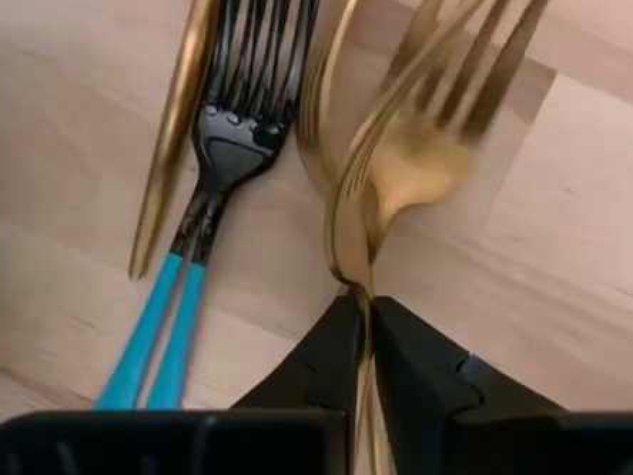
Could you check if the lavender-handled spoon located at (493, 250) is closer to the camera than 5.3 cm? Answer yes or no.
No lavender-handled spoon in view, so I can't say.
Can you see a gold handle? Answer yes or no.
yes
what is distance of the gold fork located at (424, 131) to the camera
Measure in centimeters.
11.3 cm
